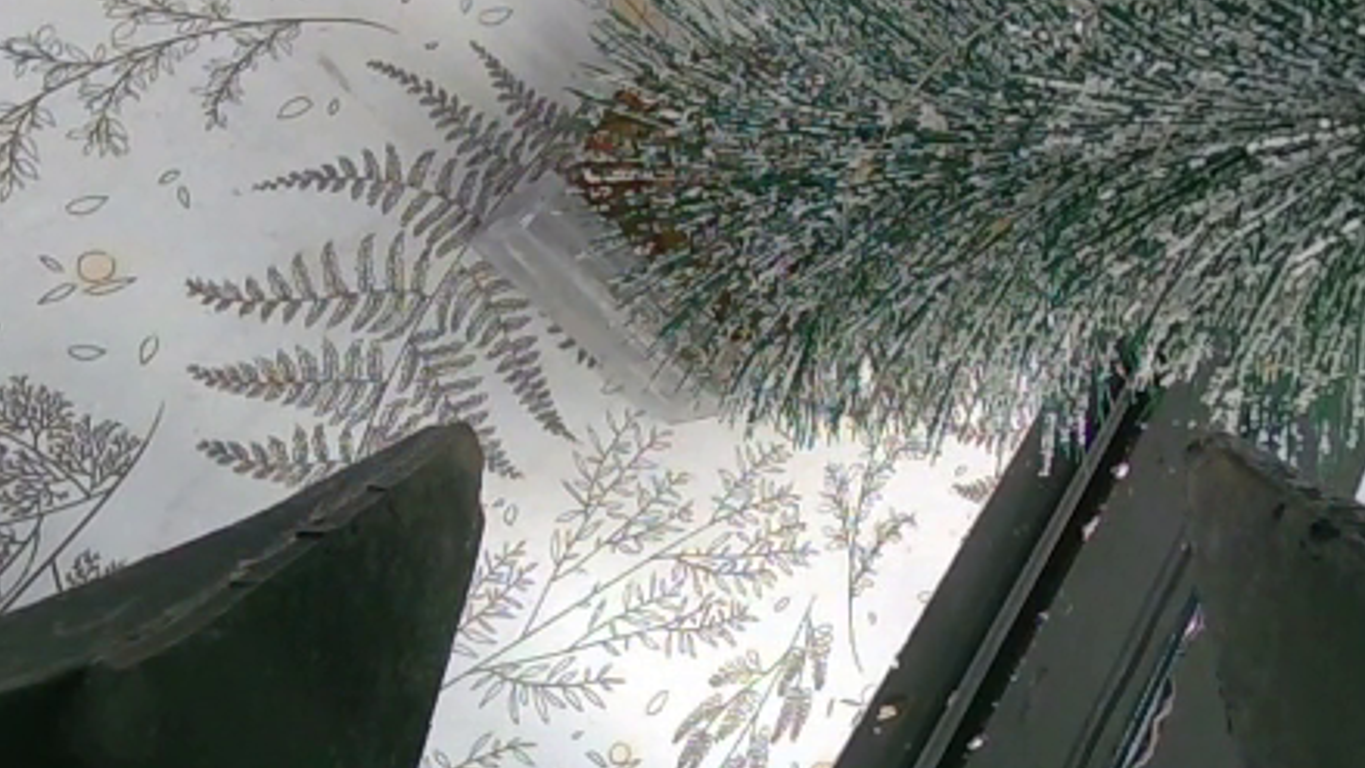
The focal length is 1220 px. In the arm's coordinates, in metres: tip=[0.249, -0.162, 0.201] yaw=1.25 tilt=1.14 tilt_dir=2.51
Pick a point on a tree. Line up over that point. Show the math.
Tree: at (1232, 107)
Spot straight below the gripper: (415, 486)
Offset right in the image ≈ 0.058 m
Offset up in the image ≈ 0.052 m
Image right, in the arm's axes = (cos(yaw), sin(yaw)) = (cos(1.25), sin(1.25)) = (0.315, 0.949)
Image up, in the arm's axes = (-sin(yaw), cos(yaw)) = (-0.949, 0.315)
Move = offset right × image right + offset up × image up = 0.058 × (0.315, 0.949) + 0.052 × (-0.949, 0.315) = (-0.031, 0.071) m
Target = tip + move = (0.249, -0.162) + (-0.031, 0.071) = (0.218, -0.091) m
Length of the move = √((-0.031)² + 0.071²) = 0.077 m
Already lined up (within 0.02 m)? 0.077 ≥ 0.02, so no
